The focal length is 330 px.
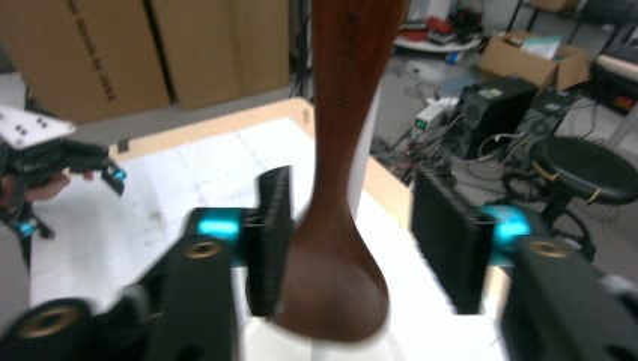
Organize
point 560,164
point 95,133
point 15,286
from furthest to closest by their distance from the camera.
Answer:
point 95,133, point 15,286, point 560,164

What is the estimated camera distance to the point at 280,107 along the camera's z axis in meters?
0.836

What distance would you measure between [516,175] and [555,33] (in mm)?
1743

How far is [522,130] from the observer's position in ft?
5.213

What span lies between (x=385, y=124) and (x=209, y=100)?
1121 mm

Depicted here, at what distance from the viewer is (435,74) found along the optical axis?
2.574 m

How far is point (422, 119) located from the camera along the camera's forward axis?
5.817 feet

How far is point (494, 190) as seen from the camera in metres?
1.629

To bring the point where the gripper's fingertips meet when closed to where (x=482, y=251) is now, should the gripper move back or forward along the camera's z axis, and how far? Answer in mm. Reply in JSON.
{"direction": "back", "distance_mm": 40}

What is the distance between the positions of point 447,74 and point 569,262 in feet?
9.305

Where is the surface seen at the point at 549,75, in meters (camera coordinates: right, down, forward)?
(1.484, -0.670, 2.083)

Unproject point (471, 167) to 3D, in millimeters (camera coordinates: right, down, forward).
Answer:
(820, -67, 1749)

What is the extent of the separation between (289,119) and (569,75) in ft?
7.517

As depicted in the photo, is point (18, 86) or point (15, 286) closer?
point (15, 286)

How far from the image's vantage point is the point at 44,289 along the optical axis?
430 mm

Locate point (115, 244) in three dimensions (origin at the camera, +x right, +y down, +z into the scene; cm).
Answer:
(-30.6, 9.7, 48.8)

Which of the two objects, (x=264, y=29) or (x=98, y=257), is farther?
(x=264, y=29)

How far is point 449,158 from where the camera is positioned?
174.4cm

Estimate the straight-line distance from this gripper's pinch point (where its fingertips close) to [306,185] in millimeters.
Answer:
492

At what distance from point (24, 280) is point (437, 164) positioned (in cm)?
177.3

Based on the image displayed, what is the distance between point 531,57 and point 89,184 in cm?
252.5

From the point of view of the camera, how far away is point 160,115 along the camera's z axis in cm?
201.1

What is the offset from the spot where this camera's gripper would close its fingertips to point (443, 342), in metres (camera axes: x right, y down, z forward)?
(0.144, 0.193, 0.287)

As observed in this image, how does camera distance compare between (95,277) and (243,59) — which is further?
(243,59)

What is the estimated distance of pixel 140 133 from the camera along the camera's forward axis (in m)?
1.861

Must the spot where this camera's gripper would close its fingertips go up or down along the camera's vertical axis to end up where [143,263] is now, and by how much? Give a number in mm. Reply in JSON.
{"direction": "down", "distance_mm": 113}

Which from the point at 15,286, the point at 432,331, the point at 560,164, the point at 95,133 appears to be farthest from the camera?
the point at 95,133
